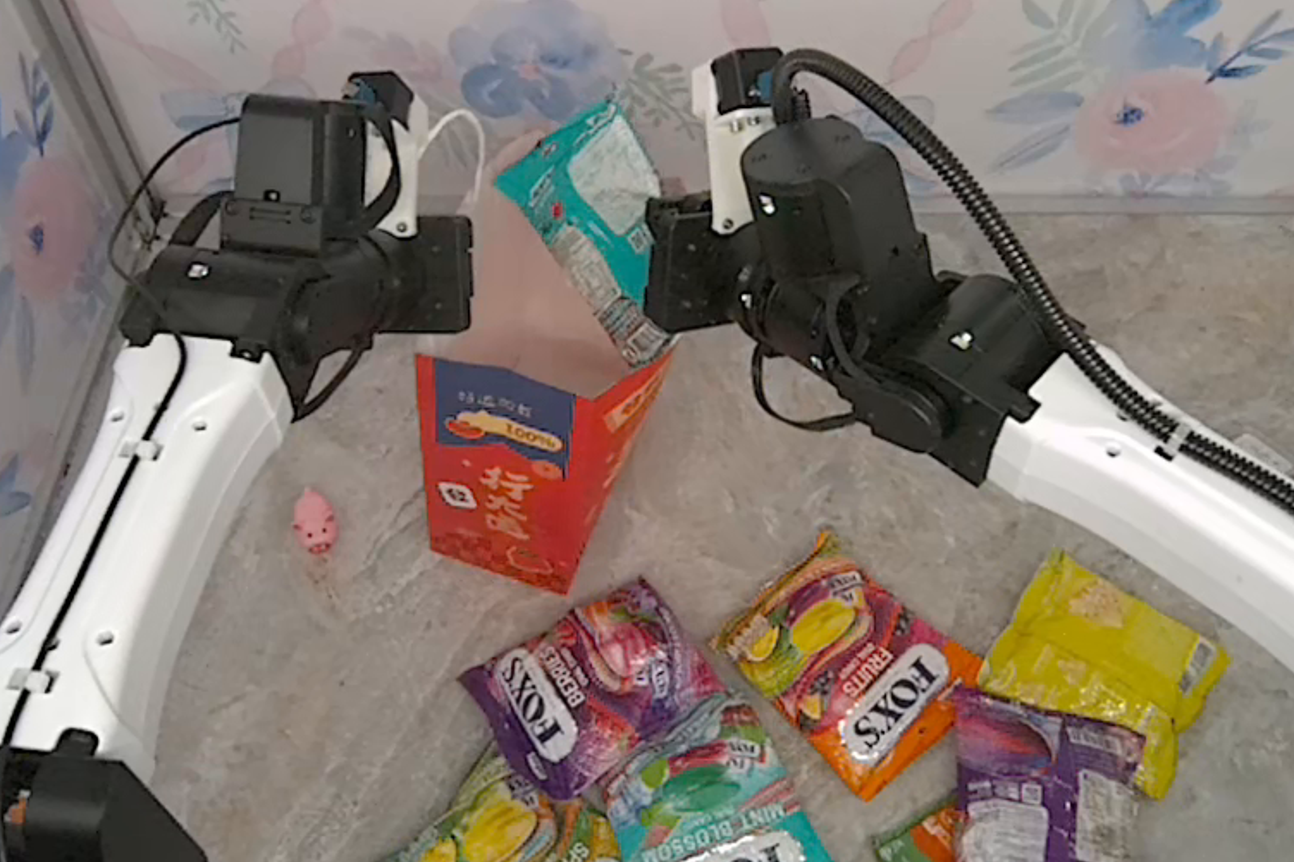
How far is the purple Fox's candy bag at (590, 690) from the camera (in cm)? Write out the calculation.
Edge pixels: (552, 625), (628, 754)
Physical size ≈ 10.4 cm
Size in pixels = sqrt((628 - 552)^2 + (754 - 625)^2) = 150 px
Focal length ≈ 1290 px
Distance = focal length * physical size / size in pixels = 1290 * 10.4 / 150 = 89.4 cm
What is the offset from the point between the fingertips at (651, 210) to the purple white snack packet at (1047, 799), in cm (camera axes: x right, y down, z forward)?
25.6, 37.6, 7.3
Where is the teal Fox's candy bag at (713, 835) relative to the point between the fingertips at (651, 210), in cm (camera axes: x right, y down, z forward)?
3.8, 39.5, 6.2
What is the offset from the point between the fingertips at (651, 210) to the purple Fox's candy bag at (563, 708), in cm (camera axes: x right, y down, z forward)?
-6.2, 32.6, 10.4
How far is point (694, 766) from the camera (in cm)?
85.5
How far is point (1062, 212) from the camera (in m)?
1.239
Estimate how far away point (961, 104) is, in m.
1.187
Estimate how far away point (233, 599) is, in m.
0.970
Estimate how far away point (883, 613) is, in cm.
93.3
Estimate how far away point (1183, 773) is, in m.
0.890
